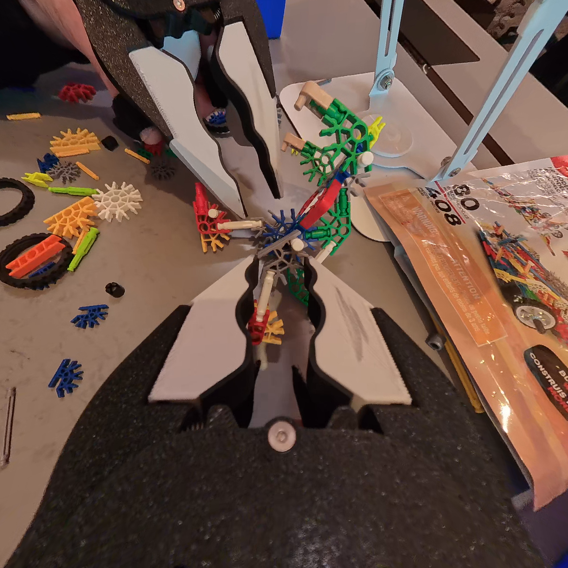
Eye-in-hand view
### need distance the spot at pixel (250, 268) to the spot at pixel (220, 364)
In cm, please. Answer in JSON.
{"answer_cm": 6.1}

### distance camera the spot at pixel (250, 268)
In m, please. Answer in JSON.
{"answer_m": 0.123}

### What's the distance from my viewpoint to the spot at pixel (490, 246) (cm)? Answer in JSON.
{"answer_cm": 21.8}

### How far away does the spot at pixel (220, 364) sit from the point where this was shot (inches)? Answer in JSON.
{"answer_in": 2.8}

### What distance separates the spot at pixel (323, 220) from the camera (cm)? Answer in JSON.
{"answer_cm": 15.3}

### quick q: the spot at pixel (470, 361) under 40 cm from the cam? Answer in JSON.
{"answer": true}

